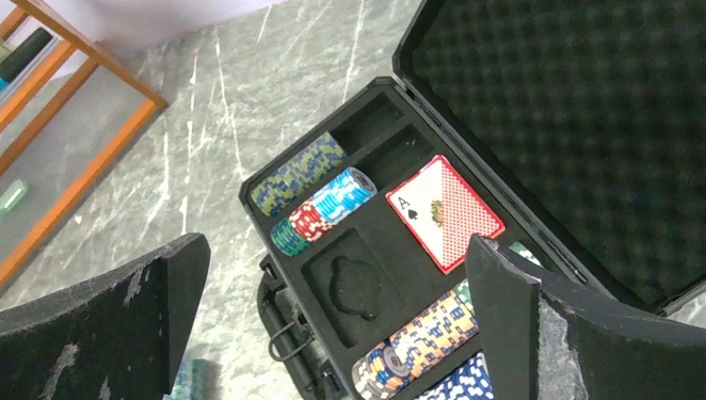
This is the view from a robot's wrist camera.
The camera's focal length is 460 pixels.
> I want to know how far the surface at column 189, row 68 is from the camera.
About 668 millimeters.
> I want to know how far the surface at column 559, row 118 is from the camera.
About 377 millimeters.
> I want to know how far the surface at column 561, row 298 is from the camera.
About 90 millimeters.
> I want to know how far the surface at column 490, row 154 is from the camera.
About 422 millimeters.
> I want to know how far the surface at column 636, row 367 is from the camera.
About 62 millimeters.
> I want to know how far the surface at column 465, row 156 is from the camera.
About 426 millimeters.
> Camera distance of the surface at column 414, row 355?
About 375 millimeters.
